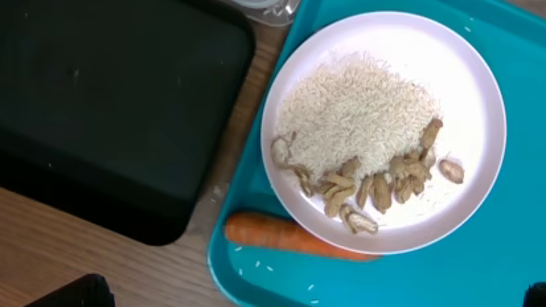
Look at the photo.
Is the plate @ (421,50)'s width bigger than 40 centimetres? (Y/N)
N

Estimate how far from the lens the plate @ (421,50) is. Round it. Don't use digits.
thirty-three centimetres

